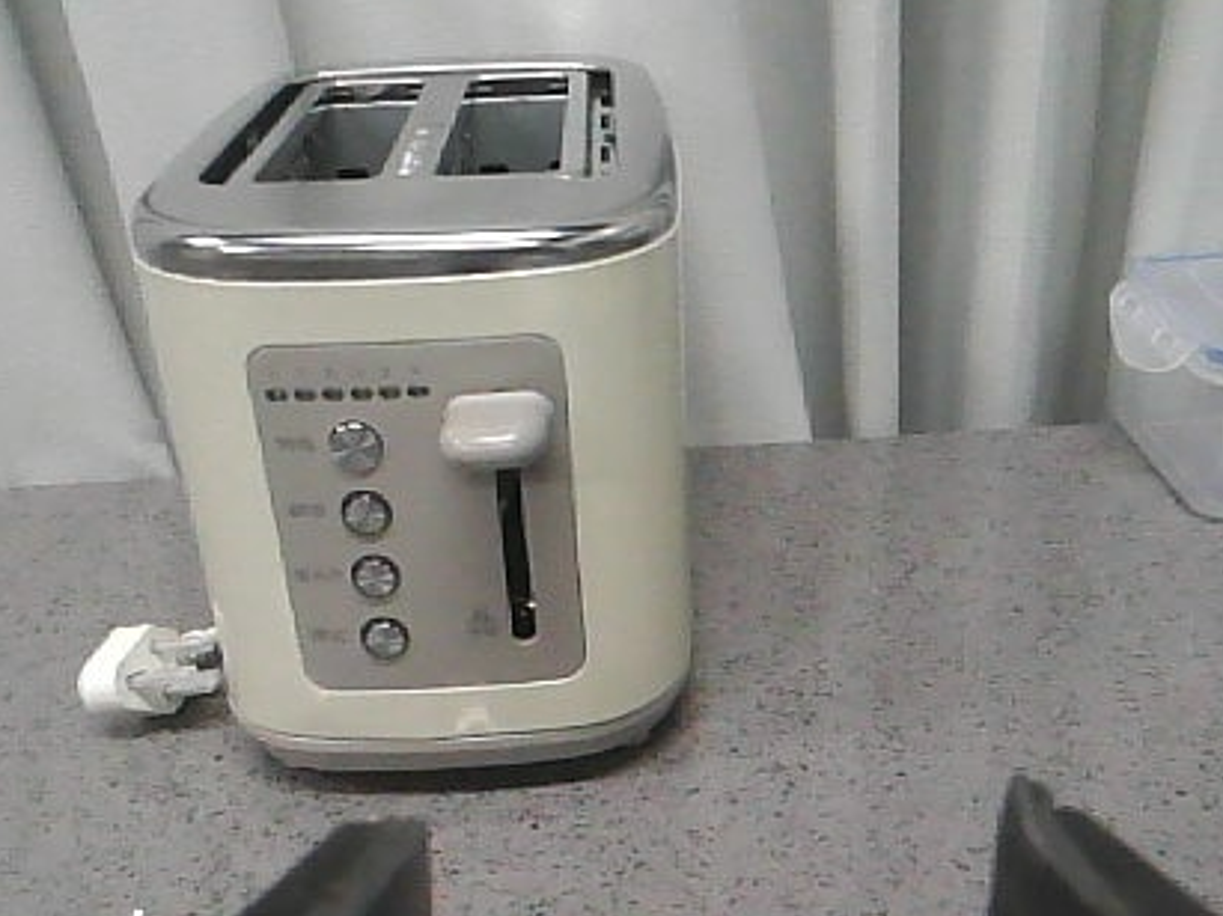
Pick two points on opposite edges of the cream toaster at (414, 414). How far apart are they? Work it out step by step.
True size ≈ 14.2 cm
Endpoints: (170, 422), (682, 406)
Size in pixels = √((682 - 170)² + (422 - 406)²) = 512 px
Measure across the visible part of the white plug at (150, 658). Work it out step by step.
True size ≈ 3.0 cm
Endpoints: (150, 626), (150, 715)
Size in pixels = 715 - 626 = 89 px
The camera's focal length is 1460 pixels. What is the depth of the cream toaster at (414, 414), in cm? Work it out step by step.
Depth = focal length × true size / size in pixels = 1460 × 14.2 / 512 = 40.5 cm
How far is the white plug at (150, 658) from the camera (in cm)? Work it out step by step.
Depth = focal length × true size / size in pixels = 1460 × 3.0 / 89 = 49.2 cm
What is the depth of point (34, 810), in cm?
46.3
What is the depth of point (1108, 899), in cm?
9.5
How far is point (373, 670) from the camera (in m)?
0.432
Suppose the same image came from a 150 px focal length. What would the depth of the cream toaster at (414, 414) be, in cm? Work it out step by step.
Depth = focal length × true size / size in pixels = 150 × 14.2 / 512 = 4.2 cm
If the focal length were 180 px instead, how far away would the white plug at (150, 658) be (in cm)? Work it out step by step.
Depth = focal length × true size / size in pixels = 180 × 3.0 / 89 = 6.1 cm
